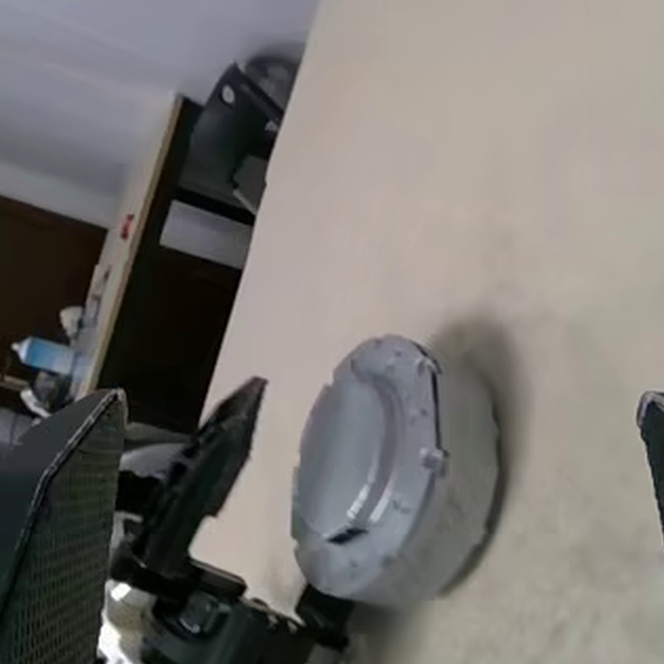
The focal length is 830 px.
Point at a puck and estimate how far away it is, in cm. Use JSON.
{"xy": [393, 469], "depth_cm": 24.0}
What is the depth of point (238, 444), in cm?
27.2
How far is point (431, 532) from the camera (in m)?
0.228
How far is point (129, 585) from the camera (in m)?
0.264
